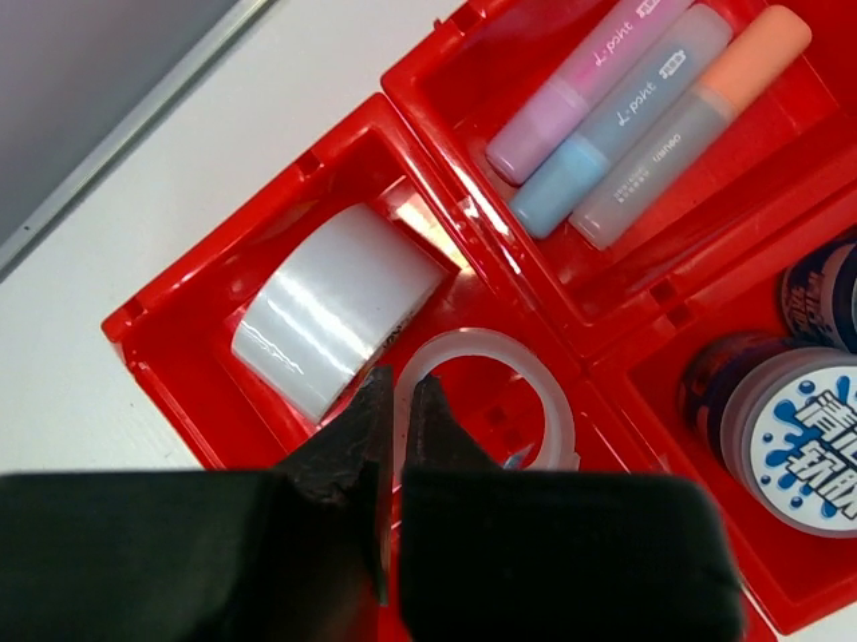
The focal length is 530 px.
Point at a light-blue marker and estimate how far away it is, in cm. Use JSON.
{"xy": [621, 119], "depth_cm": 22.3}
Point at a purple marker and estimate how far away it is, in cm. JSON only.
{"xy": [577, 80], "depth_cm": 22.3}
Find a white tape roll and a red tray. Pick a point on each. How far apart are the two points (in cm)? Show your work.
White tape roll: at (336, 302), depth ≈ 18.2 cm
Red tray: at (174, 302), depth ≈ 20.5 cm
Difference across the image ≈ 6.8 cm
Depth difference = 20.5 − 18.2 = 2.3 cm
Straight-line distance = √(difference across the image² + depth difference²) = √(6.8² + 2.3²) = 7.2 cm
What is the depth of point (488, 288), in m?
0.182
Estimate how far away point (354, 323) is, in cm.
18.1
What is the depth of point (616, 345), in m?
0.177
